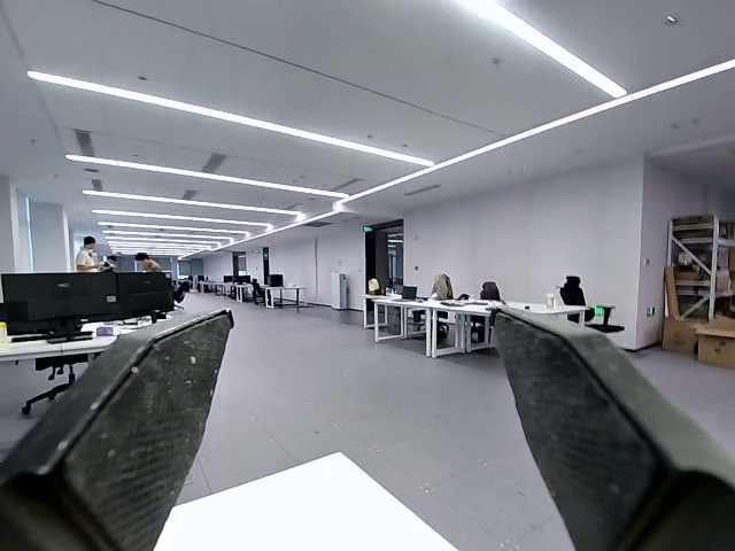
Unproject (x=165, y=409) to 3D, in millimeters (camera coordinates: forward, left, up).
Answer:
(69, 39, -22)

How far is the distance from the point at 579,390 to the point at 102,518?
0.081m

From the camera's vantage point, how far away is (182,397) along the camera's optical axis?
0.246 ft

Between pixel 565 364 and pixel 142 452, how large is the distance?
0.080 meters

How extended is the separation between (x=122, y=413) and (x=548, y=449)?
0.265 feet

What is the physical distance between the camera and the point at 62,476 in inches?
1.87

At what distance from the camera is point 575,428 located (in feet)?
0.211

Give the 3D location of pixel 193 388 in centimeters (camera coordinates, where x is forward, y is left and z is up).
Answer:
(7.9, 3.9, -2.1)

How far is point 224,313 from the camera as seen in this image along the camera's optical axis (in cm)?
9.6

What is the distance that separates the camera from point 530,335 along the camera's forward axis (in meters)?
0.078

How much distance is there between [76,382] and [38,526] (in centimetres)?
2.2

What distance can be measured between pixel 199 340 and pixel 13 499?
0.041m

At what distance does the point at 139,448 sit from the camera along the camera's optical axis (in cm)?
6.2

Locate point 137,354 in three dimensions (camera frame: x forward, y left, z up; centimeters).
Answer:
(6.4, 4.1, -1.0)

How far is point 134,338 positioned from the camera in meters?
0.069

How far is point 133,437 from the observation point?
0.198ft

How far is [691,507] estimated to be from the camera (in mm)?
46
